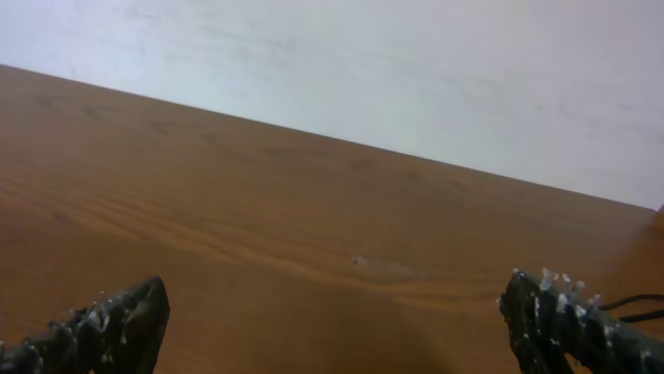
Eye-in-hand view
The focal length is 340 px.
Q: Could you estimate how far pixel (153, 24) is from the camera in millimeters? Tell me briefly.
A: That's 568 millimeters.
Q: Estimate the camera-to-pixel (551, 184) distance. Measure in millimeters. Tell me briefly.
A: 609 millimeters or so.
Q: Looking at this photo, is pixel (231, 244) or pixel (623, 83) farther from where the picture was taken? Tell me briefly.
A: Pixel (623, 83) is more distant.
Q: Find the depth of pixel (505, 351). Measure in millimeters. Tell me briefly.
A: 289 millimeters.
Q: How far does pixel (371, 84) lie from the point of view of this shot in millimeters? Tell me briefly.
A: Maybe 568 millimeters.
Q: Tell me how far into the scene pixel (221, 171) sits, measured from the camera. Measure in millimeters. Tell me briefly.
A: Maybe 454 millimeters.
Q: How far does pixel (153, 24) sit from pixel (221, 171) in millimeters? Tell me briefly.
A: Close to 319 millimeters.
